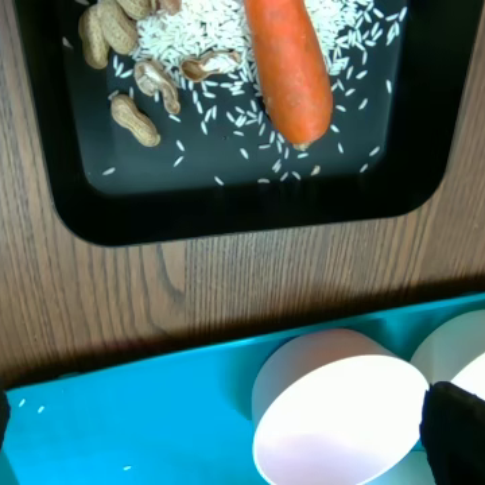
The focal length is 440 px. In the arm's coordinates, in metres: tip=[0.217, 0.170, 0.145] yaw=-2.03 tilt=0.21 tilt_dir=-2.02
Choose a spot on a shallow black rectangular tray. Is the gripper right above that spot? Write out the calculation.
Shallow black rectangular tray: at (158, 202)
Going straight down, the gripper lands at: (153, 184)
Offset right in the picture ≈ 0.001 m
Offset up in the picture ≈ -0.009 m
Picture right, in the arm's axes = (cos(yaw), sin(yaw)) = (cos(-2.03), sin(-2.03)) = (-0.443, -0.896)
Picture up, in the arm's axes = (-sin(yaw), cos(yaw)) = (0.896, -0.443)
Move = offset right × picture right + offset up × picture up = 0.001 × (-0.443, -0.896) + (-0.009) × (0.896, -0.443) = (-0.009, 0.003) m
Target = tip + move = (0.217, 0.170) + (-0.009, 0.003) = (0.208, 0.173) m
Distance to move = √((-0.009)² + 0.003²) = 0.009 m
Lined up (within 0.02 m)? 0.009 < 0.02, so yes
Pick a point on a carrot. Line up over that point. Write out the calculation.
Carrot: at (290, 61)
Going straight down, the gripper lands at: (153, 184)
Offset right in the picture ≈ 0.058 m
Offset up in the picture ≈ 0.061 m
Picture right, in the arm's axes = (cos(yaw), sin(yaw)) = (cos(-2.03), sin(-2.03)) = (-0.443, -0.896)
Picture up, in the arm's axes = (-sin(yaw), cos(yaw)) = (0.896, -0.443)
Move = offset right × picture right + offset up × picture up = 0.058 × (-0.443, -0.896) + 0.061 × (0.896, -0.443) = (0.029, -0.079) m
Target = tip + move = (0.217, 0.170) + (0.029, -0.079) = (0.246, 0.091) m
Distance to move = √(0.029² + (-0.079)²) = 0.084 m
Lined up before moving (within 0.02 m)? 0.084 ≥ 0.02, so no
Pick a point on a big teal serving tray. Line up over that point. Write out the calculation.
Big teal serving tray: at (140, 422)
Going straight down, the gripper lands at: (153, 184)
Offset right in the picture ≈ -0.017 m
Offset up in the picture ≈ -0.170 m
Picture right, in the arm's axes = (cos(yaw), sin(yaw)) = (cos(-2.03), sin(-2.03)) = (-0.443, -0.896)
Picture up, in the arm's axes = (-sin(yaw), cos(yaw)) = (0.896, -0.443)
Move = offset right × picture right + offset up × picture up = -0.017 × (-0.443, -0.896) + (-0.170) × (0.896, -0.443) = (-0.145, 0.091) m
Target = tip + move = (0.217, 0.170) + (-0.145, 0.091) = (0.072, 0.261) m
Distance to move = √((-0.145)² + 0.091²) = 0.171 m
Lined up before moving (within 0.02 m)? 0.171 ≥ 0.02, so no
